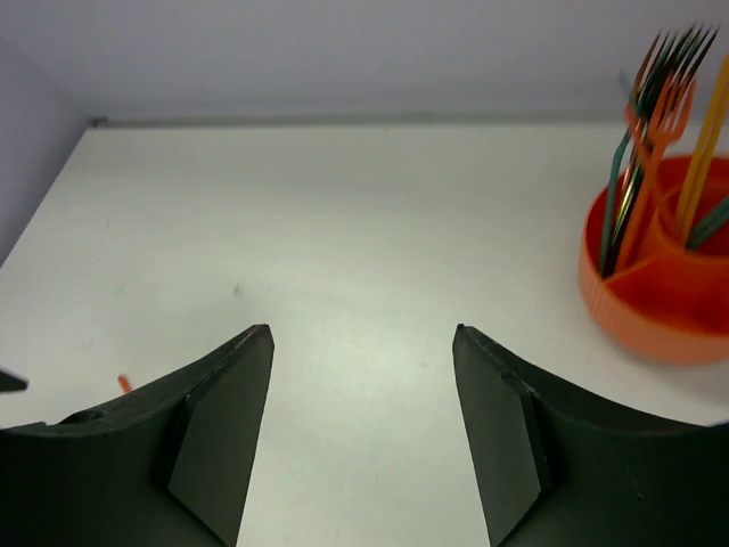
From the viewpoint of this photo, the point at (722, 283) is 29.7 cm away.
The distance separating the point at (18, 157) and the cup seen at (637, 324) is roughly 94.9 cm.
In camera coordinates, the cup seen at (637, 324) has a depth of 31.8 cm.
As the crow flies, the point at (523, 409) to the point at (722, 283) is 30.3 cm.
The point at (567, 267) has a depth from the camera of 43.0 cm.
